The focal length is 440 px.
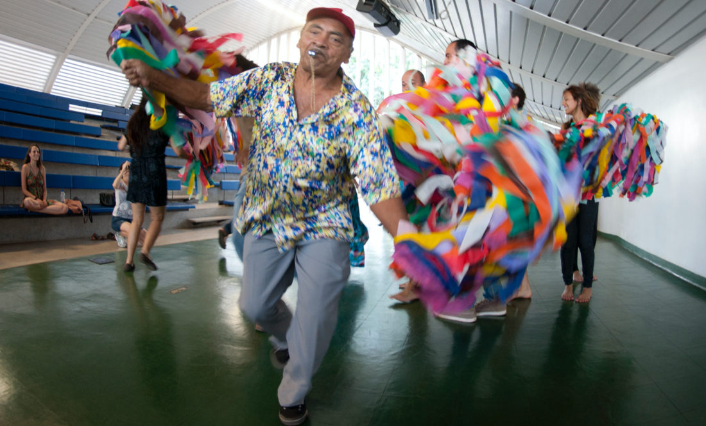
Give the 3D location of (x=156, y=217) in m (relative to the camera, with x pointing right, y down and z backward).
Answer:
(-1.93, 0.05, -4.27)

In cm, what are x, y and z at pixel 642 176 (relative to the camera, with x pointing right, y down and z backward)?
(296, -38, -444)

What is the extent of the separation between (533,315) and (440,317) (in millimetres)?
785

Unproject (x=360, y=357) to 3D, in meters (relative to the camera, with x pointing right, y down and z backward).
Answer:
(0.04, 0.83, -2.51)

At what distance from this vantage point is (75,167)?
24.7 feet

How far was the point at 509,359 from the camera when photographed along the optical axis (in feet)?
8.40

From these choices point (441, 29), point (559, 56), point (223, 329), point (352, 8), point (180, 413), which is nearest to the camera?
point (180, 413)

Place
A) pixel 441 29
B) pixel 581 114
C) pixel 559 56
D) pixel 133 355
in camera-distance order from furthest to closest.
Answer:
1. pixel 441 29
2. pixel 559 56
3. pixel 581 114
4. pixel 133 355

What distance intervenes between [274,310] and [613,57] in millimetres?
6061

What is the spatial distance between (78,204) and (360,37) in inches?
691

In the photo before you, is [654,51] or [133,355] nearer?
[133,355]

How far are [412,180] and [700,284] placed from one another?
441cm

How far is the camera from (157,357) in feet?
7.90

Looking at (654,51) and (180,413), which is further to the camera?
(654,51)

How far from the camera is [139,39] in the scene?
5.72ft

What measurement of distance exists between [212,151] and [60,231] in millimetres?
4413

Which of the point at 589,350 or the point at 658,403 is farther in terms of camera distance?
the point at 589,350

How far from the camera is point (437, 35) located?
33.8ft

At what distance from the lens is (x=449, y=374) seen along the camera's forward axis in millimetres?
2332

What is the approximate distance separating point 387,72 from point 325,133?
65.6 ft

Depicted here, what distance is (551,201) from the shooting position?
1374 mm

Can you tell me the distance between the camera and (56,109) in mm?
9594

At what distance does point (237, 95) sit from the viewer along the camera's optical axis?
169cm
